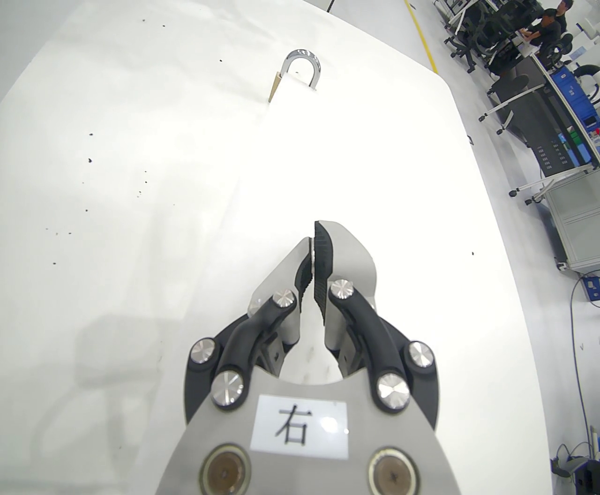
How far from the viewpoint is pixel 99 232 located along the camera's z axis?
14.5cm

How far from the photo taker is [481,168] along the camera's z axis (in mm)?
2067

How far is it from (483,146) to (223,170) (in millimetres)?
3048

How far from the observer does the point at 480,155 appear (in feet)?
7.131

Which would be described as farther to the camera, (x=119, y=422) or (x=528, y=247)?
(x=528, y=247)

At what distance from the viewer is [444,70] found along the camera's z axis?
2.703 m

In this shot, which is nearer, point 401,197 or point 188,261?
point 188,261

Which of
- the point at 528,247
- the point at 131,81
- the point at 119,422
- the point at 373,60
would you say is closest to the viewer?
the point at 119,422

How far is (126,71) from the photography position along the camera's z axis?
0.655 feet

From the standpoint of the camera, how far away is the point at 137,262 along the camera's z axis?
0.146 m

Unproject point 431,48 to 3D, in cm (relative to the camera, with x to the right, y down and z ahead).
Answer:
(172.6, -246.0, 281.4)

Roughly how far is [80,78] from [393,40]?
3209 mm

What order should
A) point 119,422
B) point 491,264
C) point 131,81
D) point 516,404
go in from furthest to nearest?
point 491,264
point 516,404
point 131,81
point 119,422

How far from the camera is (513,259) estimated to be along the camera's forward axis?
1719 mm

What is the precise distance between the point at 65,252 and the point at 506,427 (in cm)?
43.3

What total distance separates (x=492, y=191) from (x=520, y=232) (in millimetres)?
459

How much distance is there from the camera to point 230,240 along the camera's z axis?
17.5cm

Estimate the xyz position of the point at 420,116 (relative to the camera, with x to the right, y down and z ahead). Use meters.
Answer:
(0.198, -0.195, 0.364)

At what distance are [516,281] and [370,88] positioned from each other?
83.31 inches

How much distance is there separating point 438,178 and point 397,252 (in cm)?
16.0

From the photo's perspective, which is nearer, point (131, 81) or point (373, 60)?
point (131, 81)

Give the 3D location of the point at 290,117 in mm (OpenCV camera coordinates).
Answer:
(-12, -131, 249)

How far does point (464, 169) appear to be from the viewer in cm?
35.7
